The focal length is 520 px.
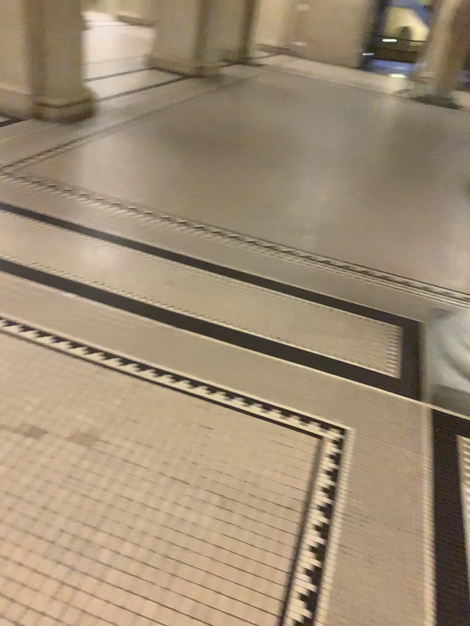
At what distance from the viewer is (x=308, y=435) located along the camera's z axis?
2.00 m

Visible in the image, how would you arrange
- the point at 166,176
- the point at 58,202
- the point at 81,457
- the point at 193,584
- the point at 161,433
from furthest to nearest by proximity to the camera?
the point at 166,176
the point at 58,202
the point at 161,433
the point at 81,457
the point at 193,584

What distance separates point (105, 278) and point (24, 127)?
302 centimetres

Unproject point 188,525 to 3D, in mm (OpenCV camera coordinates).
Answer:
(-140, 675, 1599)

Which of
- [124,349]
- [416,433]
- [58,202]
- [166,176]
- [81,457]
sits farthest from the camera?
[166,176]

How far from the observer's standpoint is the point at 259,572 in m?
1.50

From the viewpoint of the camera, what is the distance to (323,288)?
3031 millimetres

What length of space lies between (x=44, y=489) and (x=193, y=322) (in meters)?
1.10

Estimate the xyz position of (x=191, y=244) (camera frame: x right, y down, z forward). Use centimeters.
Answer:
(-27, -39, 327)

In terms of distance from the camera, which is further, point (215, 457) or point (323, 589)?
point (215, 457)

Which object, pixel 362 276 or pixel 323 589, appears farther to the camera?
pixel 362 276

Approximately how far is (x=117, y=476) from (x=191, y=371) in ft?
2.02

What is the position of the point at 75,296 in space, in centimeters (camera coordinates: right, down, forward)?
(-79, -5, 258)

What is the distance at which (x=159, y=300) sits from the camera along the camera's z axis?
8.70ft

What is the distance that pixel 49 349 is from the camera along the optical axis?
7.23 feet

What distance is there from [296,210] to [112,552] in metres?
3.07

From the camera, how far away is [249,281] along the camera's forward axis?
2967mm

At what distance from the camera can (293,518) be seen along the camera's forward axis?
1.67 metres

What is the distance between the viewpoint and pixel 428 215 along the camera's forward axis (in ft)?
14.8

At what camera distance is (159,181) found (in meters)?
4.13

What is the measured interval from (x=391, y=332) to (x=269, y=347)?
73cm

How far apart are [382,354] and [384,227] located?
181cm

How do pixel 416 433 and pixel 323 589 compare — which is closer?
pixel 323 589
